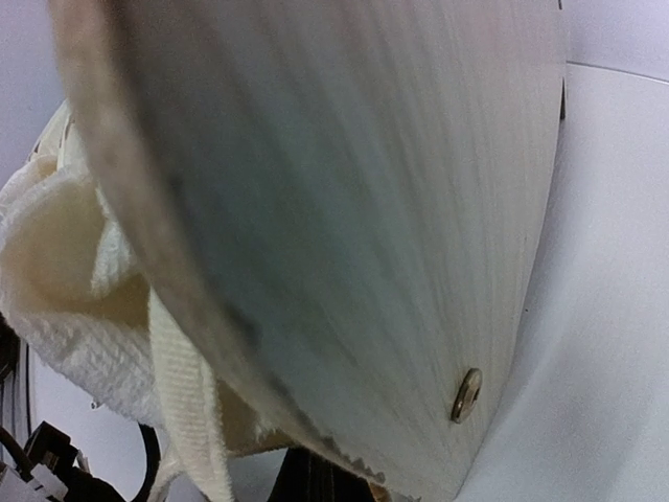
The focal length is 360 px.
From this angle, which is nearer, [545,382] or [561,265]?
[545,382]

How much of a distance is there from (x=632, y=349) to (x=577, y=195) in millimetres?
118

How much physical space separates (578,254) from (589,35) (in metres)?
0.372

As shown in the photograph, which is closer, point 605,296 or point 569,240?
point 605,296

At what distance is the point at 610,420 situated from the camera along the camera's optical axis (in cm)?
11.3

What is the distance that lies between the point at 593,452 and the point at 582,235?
12.9cm

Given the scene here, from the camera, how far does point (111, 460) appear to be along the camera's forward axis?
0.631ft

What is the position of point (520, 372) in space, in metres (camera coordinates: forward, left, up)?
(0.149, -0.092, -0.058)

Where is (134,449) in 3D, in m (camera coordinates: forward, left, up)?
(0.195, 0.131, -0.134)

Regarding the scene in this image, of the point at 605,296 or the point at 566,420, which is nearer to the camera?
the point at 566,420

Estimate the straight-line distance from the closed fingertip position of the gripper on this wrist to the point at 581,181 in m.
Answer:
0.240

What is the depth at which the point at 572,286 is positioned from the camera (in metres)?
0.166

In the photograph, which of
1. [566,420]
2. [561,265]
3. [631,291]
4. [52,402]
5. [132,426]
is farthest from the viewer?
[52,402]

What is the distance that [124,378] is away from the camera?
0.057 metres

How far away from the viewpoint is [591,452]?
10.8 cm

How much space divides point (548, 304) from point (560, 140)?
0.165 m

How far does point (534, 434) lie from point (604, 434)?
0.111 ft

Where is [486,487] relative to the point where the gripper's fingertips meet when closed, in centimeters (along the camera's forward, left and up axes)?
(2.6, -6.8, -4.8)

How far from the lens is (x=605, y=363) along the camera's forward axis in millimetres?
130

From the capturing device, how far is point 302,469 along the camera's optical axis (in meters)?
0.067

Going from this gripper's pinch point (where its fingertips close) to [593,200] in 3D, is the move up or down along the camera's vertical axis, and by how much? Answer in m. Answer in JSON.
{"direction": "up", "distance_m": 0.087}

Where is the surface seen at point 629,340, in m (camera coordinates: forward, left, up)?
(0.131, -0.150, -0.044)

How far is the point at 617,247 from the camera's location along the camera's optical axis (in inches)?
6.53

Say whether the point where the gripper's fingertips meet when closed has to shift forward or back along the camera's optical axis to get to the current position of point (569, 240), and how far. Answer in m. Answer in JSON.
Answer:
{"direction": "forward", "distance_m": 0.092}

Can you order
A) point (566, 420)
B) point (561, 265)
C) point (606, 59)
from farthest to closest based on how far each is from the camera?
point (606, 59) → point (561, 265) → point (566, 420)

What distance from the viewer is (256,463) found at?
165 mm

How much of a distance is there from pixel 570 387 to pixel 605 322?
0.041 m
